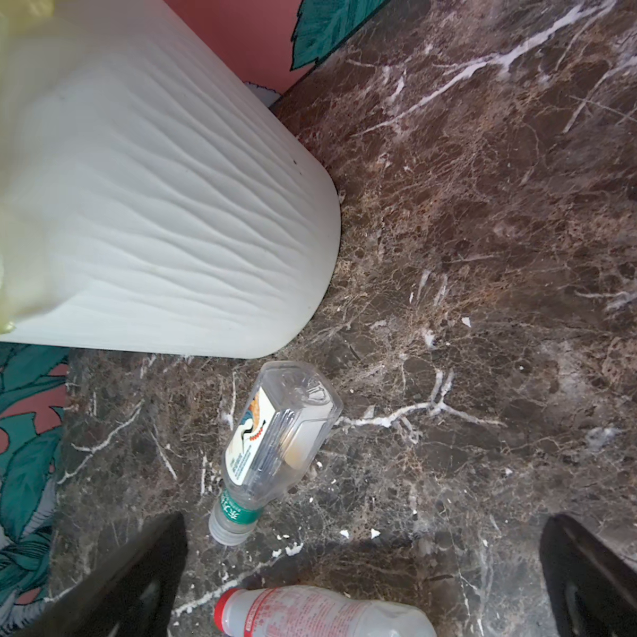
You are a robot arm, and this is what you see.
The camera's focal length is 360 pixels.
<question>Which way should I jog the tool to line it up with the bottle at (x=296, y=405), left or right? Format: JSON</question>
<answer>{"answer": "left"}</answer>
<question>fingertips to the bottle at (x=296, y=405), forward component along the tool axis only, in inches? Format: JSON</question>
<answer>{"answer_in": 5.6}</answer>
